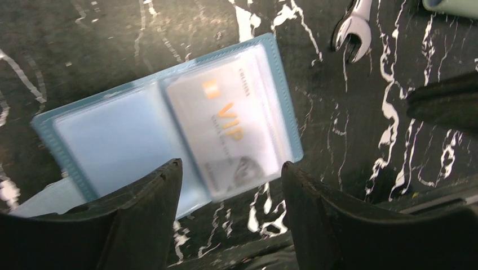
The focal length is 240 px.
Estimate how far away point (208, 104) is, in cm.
15.7
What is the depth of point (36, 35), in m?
0.132
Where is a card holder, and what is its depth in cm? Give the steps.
Position in the image: (204, 112)
Edges: (72, 179), (290, 101)
Apparent span = sqrt((290 - 72)**2 + (179 - 101)**2) = 232 px
True span ~ 15.6 cm
Distance = focal length * true span / apparent span = 240 * 15.6 / 232 = 16.1 cm
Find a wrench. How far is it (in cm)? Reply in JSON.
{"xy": [352, 25], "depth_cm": 19.1}
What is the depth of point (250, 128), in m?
0.169
